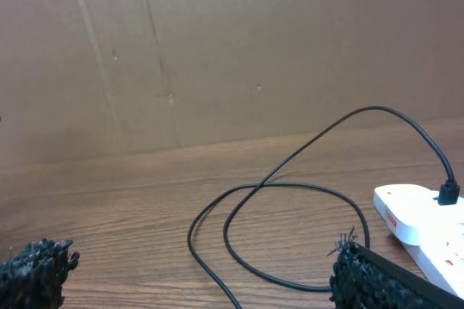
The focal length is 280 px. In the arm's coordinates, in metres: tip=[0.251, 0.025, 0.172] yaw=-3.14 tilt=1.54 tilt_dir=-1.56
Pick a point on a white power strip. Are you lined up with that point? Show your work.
White power strip: at (433, 227)
Where the gripper would land if lowered vertically: below the image
Error right in the image ≈ 0.191 m
Error up in the image ≈ 0.133 m
Image right, in the arm's axes = (cos(yaw), sin(yaw)) = (cos(-3.14), sin(-3.14)) = (-1.000, -0.002)
Image up, in the arm's axes = (-sin(yaw), cos(yaw)) = (0.002, -1.000)
Move = error right × image right + error up × image up = 0.191 × (-1.000, -0.002) + 0.133 × (0.002, -1.000) = (-0.191, -0.133) m
Goal = tip + move = (0.251, 0.025) + (-0.191, -0.133) = (0.060, -0.108) m
Distance to move = √((-0.191)² + (-0.133)²) = 0.233 m
Lined up (within 0.02 m)? 0.233 ≥ 0.02, so no
